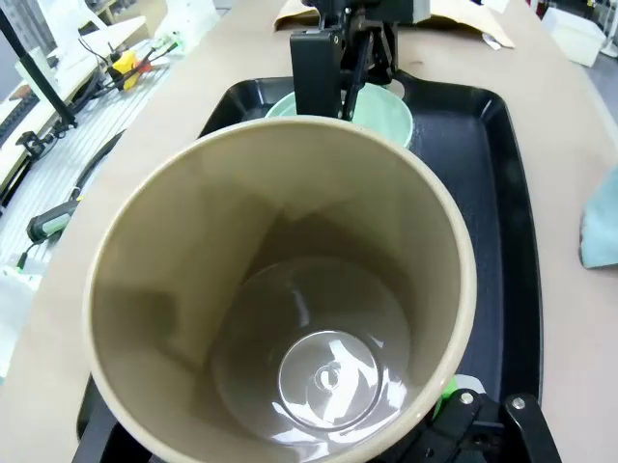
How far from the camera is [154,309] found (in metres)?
0.10

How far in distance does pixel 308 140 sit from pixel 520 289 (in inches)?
7.13

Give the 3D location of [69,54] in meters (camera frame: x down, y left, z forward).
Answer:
(-0.679, 0.872, 0.908)

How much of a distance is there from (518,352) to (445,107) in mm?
242

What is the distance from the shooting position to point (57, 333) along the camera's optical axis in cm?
25.5

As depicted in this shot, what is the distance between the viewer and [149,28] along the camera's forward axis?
7.086 ft

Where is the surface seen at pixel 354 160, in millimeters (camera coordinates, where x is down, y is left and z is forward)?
(-26, -14, 107)

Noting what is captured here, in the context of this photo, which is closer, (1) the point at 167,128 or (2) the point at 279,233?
(2) the point at 279,233

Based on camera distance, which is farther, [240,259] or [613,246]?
[613,246]

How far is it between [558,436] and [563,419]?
0.040 feet

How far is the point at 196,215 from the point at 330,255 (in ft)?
0.20

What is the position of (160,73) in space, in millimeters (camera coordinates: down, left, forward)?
(-430, 382, 760)

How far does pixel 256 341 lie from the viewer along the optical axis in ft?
0.49

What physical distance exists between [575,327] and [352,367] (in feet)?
0.58

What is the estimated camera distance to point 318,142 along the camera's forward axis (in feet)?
0.35

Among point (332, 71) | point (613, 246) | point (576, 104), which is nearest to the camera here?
point (332, 71)

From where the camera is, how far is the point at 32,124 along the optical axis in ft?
2.25

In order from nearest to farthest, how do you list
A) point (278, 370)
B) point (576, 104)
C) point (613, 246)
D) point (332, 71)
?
1. point (278, 370)
2. point (332, 71)
3. point (613, 246)
4. point (576, 104)

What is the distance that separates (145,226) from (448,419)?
0.11 m

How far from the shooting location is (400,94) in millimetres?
325

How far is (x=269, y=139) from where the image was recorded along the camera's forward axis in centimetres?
10.9

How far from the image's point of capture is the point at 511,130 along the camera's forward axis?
0.851ft

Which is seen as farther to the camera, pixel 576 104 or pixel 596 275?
pixel 576 104
